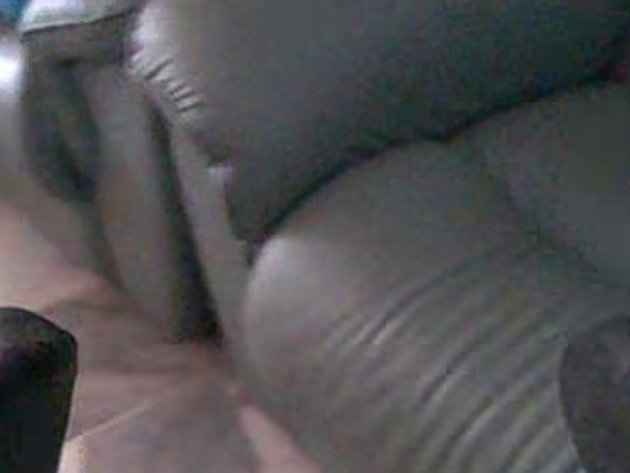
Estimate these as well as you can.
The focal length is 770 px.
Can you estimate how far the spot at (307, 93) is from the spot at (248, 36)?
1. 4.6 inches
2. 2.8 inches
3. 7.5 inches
2
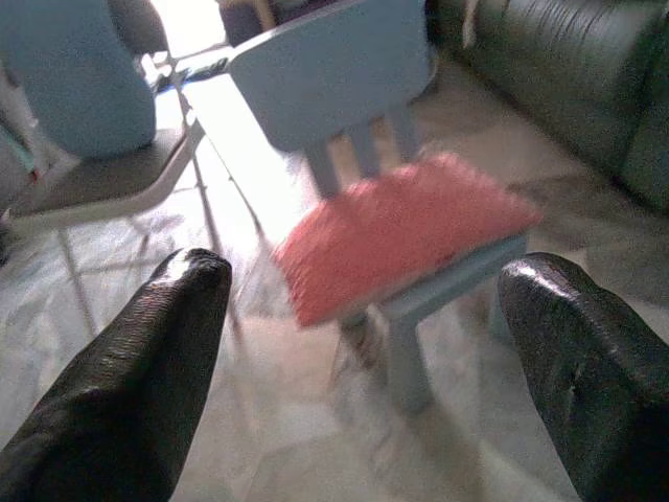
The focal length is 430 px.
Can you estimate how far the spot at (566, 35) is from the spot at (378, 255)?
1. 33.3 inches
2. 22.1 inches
1
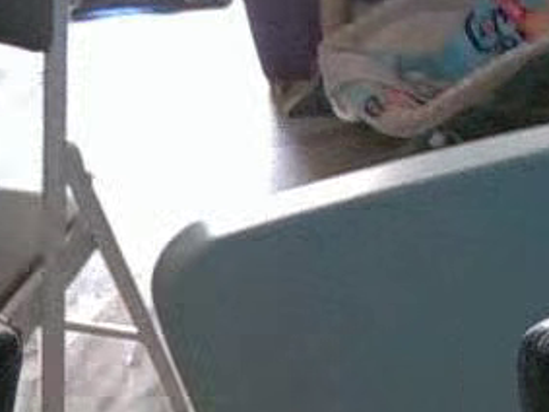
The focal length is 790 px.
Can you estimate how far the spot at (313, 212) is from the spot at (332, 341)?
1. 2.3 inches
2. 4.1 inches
1
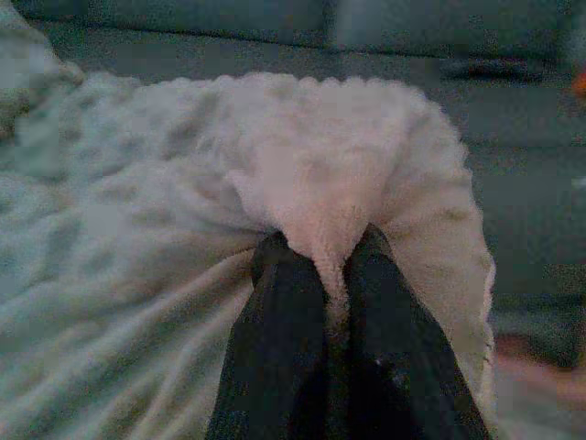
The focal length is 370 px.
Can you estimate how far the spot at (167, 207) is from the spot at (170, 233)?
0.4 inches.
